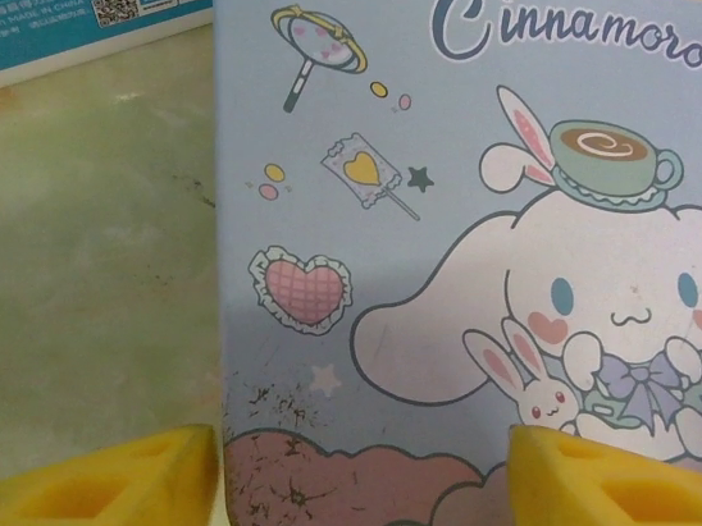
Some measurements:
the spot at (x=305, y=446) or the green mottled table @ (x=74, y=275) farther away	The green mottled table @ (x=74, y=275)
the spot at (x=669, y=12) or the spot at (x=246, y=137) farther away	The spot at (x=669, y=12)
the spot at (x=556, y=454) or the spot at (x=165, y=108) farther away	The spot at (x=165, y=108)
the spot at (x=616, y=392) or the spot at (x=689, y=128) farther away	The spot at (x=689, y=128)
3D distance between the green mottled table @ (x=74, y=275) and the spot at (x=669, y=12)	19 centimeters
